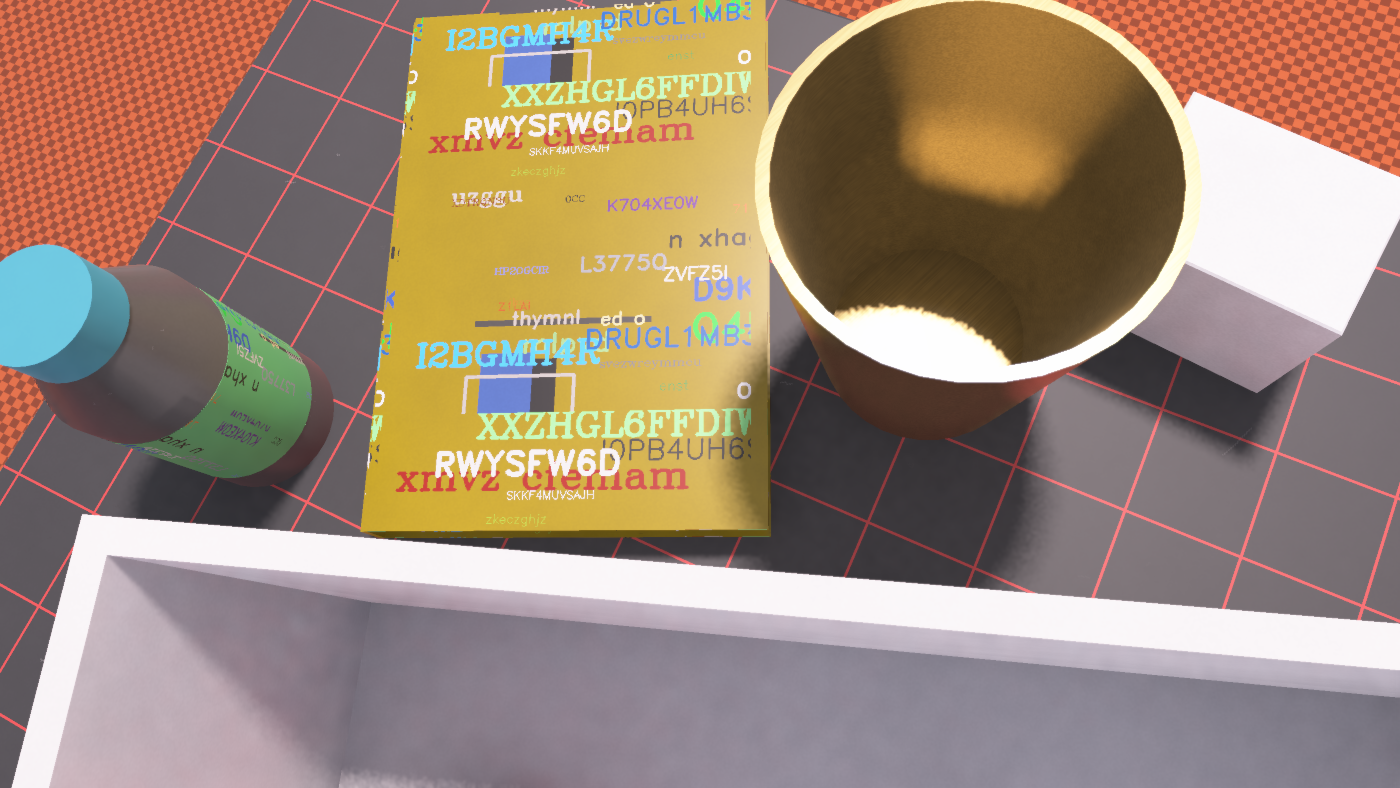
<question>What is the distance between the camera and the cup at (972, 204)? Use m.</question>
<answer>Roughly 0.286 m</answer>
<question>How far does the camera sit from the book at (578, 279)? Use m.</question>
<answer>Roughly 0.312 m</answer>
<question>Estimate the camera's range to the bottle at (161, 367). Use m.</question>
<answer>Roughly 0.250 m</answer>
<question>camera to the block at (1271, 248) distance pls
Use m.</question>
<answer>Roughly 0.251 m</answer>
